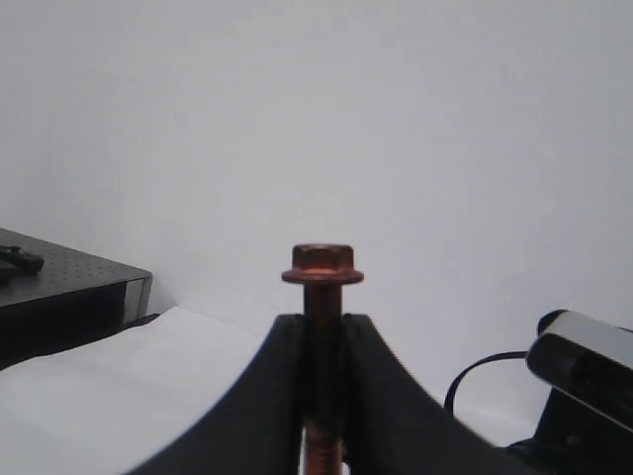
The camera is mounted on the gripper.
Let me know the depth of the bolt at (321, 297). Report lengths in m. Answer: Approximately 0.11 m.
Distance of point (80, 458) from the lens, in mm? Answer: 412 mm.
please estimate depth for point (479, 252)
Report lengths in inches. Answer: Depth: 28 in.
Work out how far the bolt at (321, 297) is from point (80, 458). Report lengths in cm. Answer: Best guess: 41 cm.
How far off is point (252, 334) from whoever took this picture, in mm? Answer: Depth: 792 mm.
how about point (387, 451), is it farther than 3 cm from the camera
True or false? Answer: true
